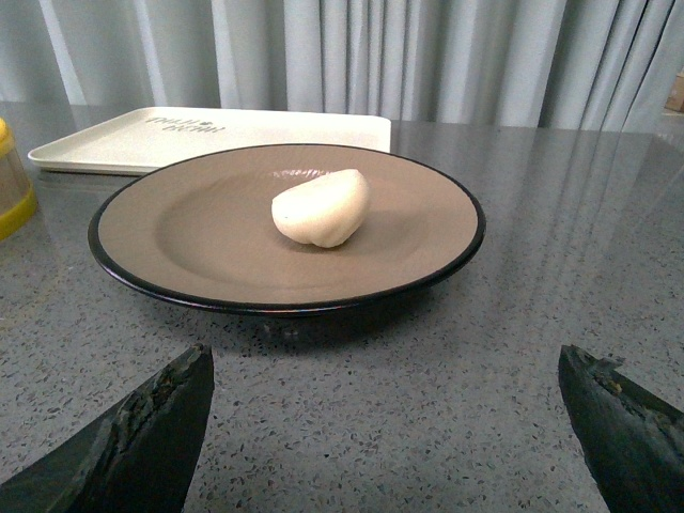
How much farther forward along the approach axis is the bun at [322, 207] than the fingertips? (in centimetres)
about 13.9 centimetres

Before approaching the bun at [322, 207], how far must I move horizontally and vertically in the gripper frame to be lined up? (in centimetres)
left by 1.9 centimetres / down by 2.1 centimetres

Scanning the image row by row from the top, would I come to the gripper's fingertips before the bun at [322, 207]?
no

